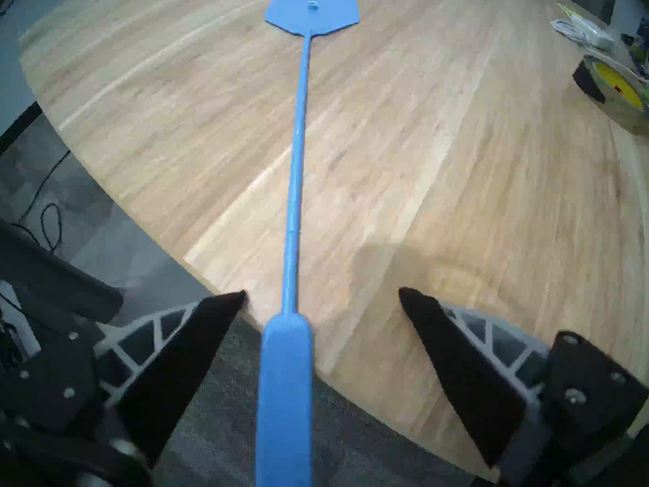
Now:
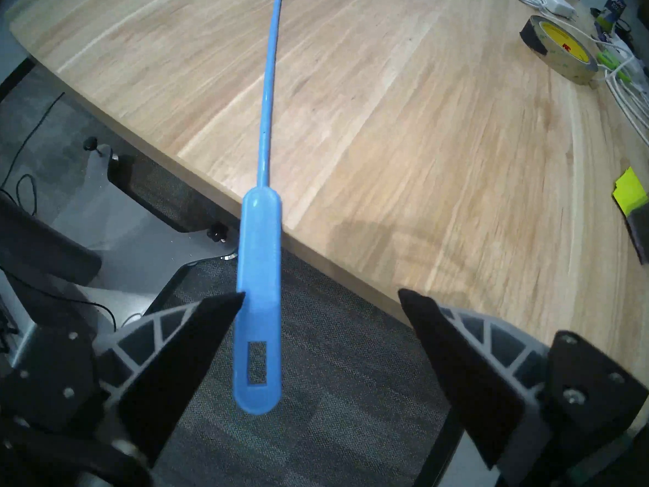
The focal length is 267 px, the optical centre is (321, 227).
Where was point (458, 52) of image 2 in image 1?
[517, 106]
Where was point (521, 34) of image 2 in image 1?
[575, 77]
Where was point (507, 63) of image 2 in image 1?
[569, 117]
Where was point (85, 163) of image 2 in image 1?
hidden
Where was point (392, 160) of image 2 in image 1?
[456, 264]
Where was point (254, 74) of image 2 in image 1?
[280, 146]
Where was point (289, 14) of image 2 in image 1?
[320, 64]
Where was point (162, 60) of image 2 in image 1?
[173, 124]
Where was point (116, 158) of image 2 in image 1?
hidden
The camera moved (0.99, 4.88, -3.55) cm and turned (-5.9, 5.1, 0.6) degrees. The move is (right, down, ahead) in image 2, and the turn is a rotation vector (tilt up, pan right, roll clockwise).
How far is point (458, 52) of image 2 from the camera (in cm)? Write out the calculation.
Match in image 1: (517, 106)
Lens distortion: too large to triangulate
Depth by eye ≈ 23.7 cm
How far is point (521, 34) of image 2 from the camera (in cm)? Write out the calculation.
Match in image 1: (575, 77)
Lens distortion: too large to triangulate
Depth by eye ≈ 27.7 cm
